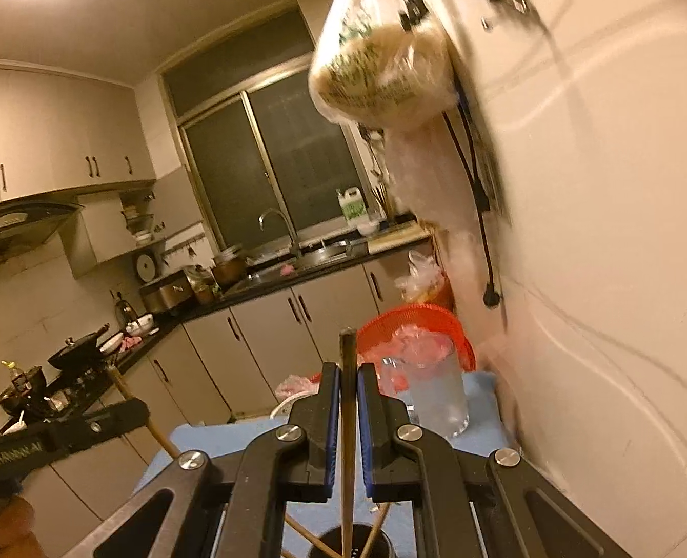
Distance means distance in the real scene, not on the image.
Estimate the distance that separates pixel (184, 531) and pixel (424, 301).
Just about 1221 mm.
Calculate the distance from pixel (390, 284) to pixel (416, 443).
Estimated: 1407 mm.
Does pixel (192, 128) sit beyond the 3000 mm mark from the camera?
Nope.
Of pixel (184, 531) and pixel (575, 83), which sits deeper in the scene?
pixel (575, 83)
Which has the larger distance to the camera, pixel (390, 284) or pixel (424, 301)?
Pixel (390, 284) is the farther one.
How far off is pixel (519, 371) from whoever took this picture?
Estimated at 568 mm.
